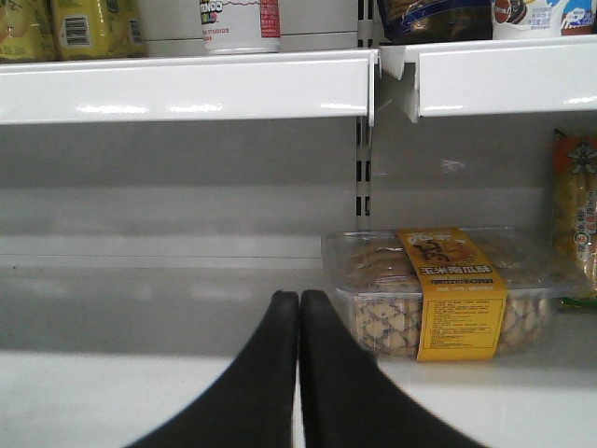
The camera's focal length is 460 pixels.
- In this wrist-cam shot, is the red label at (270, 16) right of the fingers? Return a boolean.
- false
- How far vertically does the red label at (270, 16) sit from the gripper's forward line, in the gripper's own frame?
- up by 7.9 centimetres
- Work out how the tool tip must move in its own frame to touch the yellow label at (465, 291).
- right by 15.1 centimetres, then down by 14.6 centimetres, then forward by 25.4 centimetres
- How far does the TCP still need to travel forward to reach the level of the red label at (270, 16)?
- approximately 22.6 centimetres
